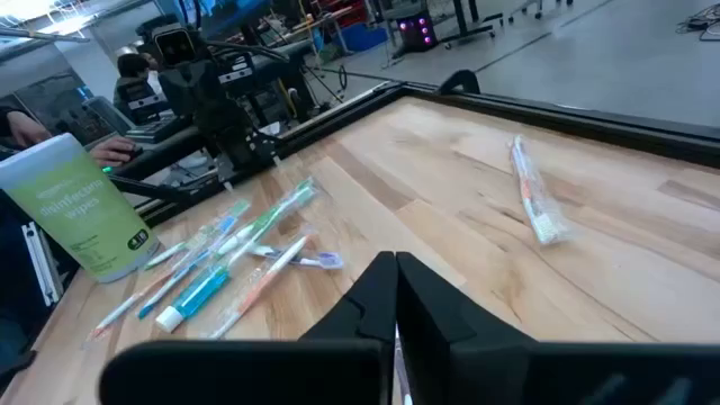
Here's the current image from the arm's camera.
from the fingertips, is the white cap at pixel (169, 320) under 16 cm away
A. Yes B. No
B
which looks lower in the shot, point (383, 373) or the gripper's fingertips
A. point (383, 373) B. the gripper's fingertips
A
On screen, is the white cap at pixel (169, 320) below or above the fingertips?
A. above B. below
B
